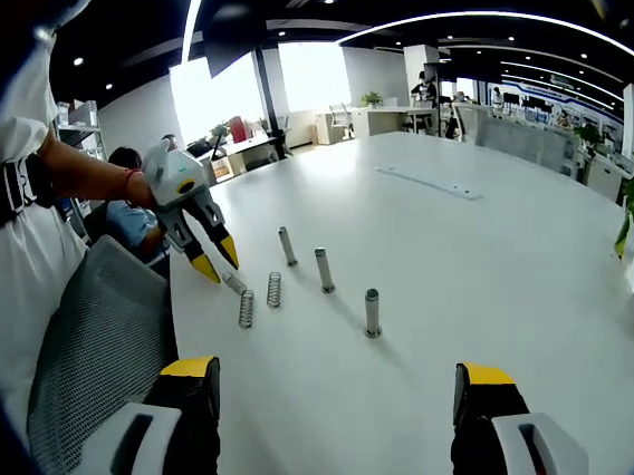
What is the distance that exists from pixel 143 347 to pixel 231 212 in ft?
1.294

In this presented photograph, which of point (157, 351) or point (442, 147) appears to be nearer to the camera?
point (157, 351)

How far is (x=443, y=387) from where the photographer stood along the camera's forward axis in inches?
5.97

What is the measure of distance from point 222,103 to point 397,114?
3162 millimetres

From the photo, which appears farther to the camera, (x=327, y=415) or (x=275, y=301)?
(x=275, y=301)

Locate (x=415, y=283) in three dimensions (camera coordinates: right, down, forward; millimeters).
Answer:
(118, 55, 263)

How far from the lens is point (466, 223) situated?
34.7 centimetres

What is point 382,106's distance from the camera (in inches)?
159.44

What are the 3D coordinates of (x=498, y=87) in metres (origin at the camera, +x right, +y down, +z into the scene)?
(4.239, -3.760, 3.556)

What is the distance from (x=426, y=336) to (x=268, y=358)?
161 mm

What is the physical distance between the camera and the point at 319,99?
445.0 cm

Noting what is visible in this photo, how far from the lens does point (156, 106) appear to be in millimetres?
2966

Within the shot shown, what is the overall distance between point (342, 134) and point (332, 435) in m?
4.962

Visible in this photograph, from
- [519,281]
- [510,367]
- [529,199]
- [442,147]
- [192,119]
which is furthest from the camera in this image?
[192,119]

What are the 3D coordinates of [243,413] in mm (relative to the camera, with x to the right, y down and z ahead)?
(-70, 158, 164)

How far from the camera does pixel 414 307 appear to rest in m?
0.235

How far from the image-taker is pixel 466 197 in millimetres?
423

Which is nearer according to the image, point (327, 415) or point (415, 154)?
point (327, 415)

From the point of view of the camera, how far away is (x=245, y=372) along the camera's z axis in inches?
7.96

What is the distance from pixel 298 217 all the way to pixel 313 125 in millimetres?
4862

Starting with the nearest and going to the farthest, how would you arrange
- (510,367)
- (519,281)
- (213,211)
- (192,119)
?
(510,367), (519,281), (213,211), (192,119)

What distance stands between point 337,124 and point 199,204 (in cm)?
457.0

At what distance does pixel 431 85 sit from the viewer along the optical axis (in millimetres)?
3188
